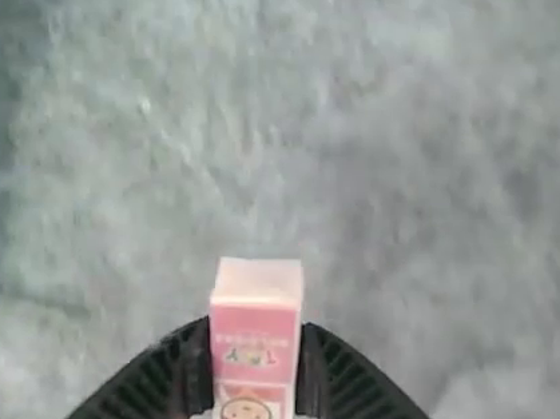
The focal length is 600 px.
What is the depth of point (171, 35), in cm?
16.2
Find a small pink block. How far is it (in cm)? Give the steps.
Position in the image: (255, 327)
Edge pixels: (214, 393), (293, 398)
Size in the image = sqrt((293 - 214)**2 + (398 - 393)**2) = 79 px
Physical size ~ 1.7 cm
Depth = focal length * physical size / size in the image = 600 * 1.7 / 79 = 12.9 cm
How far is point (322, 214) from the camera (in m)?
0.17
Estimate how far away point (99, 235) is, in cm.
17.2
